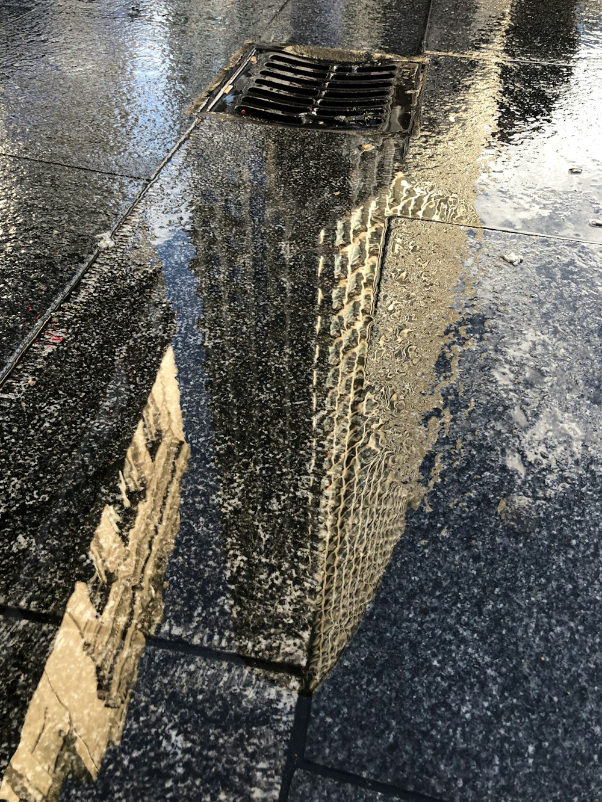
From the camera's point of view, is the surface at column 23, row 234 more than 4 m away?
no
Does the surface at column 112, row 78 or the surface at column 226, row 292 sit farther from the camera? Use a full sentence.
Of the two, the surface at column 112, row 78 and the surface at column 226, row 292, the farther is the surface at column 112, row 78.
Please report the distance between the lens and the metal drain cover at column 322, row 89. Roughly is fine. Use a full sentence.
Seen from the camera, the metal drain cover at column 322, row 89 lies at a depth of 2.1 m.
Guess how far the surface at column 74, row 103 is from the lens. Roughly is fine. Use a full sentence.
From the lens, the surface at column 74, row 103 is about 1.9 m away.
